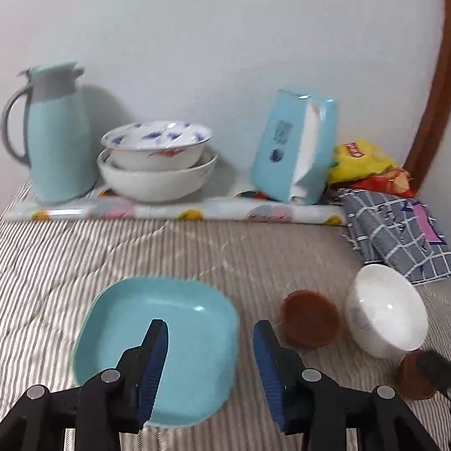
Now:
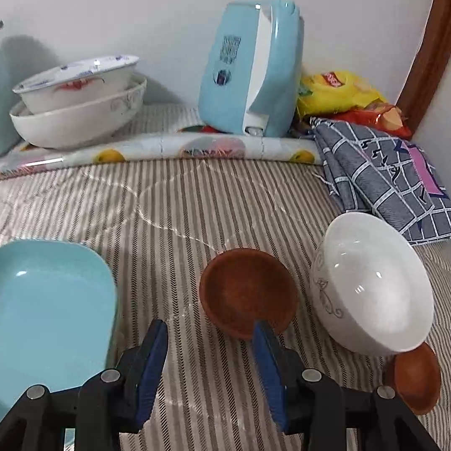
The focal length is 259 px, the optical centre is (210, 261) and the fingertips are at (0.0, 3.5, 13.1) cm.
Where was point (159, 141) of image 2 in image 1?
[231, 206]
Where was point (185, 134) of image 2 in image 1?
[245, 200]
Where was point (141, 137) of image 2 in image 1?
[214, 200]
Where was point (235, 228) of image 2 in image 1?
[291, 276]
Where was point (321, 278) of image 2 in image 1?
[352, 310]
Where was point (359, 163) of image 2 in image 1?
[375, 226]
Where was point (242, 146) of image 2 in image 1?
[291, 213]
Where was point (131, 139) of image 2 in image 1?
[206, 201]
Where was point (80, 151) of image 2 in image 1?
[165, 207]
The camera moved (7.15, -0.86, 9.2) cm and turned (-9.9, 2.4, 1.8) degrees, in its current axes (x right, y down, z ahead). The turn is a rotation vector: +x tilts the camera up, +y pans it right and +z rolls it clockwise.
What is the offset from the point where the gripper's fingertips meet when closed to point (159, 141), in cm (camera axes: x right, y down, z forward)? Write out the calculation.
In image 1: (231, 206)
Lens distortion: too large to triangulate
Estimated depth: about 27.4 cm
Right of the camera: about -5.9 cm
Down from the camera: about -14.1 cm
From the fingertips = (right, down, depth) - fingertips = (-5.9, -14.1, 27.4) - (0.0, 3.5, 13.1) = (-5.9, -17.6, 14.3) cm
Is that point where the fingertips would close? no
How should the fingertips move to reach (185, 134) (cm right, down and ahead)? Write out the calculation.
In image 1: (245, 200)
Lens distortion: too large to triangulate
Estimated depth: about 28.5 cm
Right of the camera: about -3.1 cm
Down from the camera: about -15.4 cm
From the fingertips = (right, down, depth) - fingertips = (-3.1, -15.4, 28.5) - (0.0, 3.5, 13.1) = (-3.1, -18.9, 15.4) cm
Is that point where the fingertips would close? no
